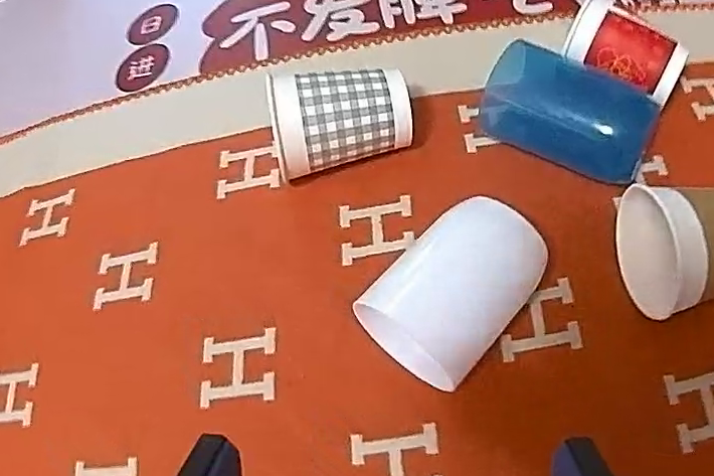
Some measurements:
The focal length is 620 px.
<question>Who is nearer to the camera, the plain white cup at pixel (453,291) or the blue plastic cup at pixel (568,122)?</question>
<answer>plain white cup</answer>
<question>How far off is the red cup at pixel (623,49) from whoever took this picture? I need it in mm. Number only.</question>
<answer>376</answer>
<question>Need the closer of the brown-sleeved paper cup at pixel (702,248) and the grey checked cup at pixel (340,122) to the camera.</question>
<answer>brown-sleeved paper cup</answer>
<question>What's the 3D distance the plain white cup at pixel (453,291) to the blue plastic cup at pixel (568,122)? I need it in mm. Number only.</question>
<answer>137</answer>
